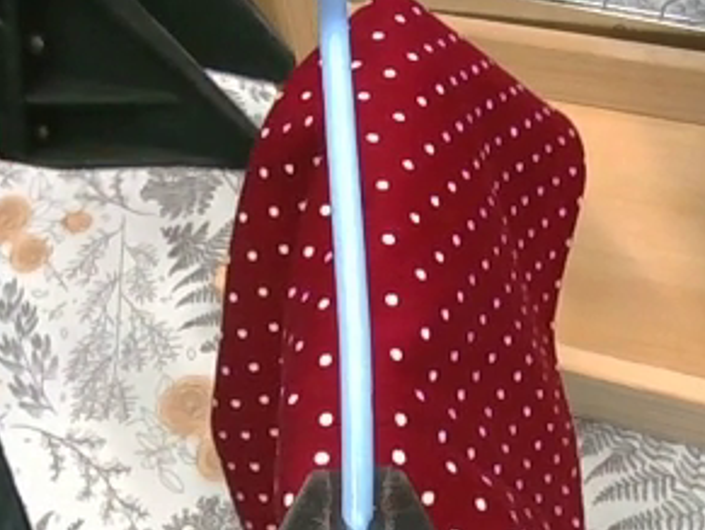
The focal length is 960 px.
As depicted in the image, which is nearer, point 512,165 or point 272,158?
point 272,158

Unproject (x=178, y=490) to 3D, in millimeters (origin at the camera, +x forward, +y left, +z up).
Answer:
(541, 101, -130)

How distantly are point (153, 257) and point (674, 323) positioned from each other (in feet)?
1.09

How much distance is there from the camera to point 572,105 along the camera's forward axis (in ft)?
2.12

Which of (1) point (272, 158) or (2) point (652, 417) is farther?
(2) point (652, 417)

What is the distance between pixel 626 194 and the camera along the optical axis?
0.60 m

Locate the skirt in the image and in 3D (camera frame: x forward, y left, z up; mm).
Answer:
(420, 265), at (250, -18, 0)

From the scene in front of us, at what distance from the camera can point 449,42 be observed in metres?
0.31

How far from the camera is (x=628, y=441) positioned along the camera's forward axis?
515 mm

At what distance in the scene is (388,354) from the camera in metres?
0.23

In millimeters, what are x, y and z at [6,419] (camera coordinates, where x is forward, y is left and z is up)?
(586, 215, -96)

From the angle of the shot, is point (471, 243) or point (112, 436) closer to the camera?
point (471, 243)

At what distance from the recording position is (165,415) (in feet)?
1.87

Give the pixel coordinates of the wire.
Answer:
(342, 265)

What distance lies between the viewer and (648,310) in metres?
0.55

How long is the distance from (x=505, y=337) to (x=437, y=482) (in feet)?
0.22

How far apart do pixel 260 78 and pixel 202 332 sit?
0.808 feet

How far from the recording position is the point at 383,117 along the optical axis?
0.27m

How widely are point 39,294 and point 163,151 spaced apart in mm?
348
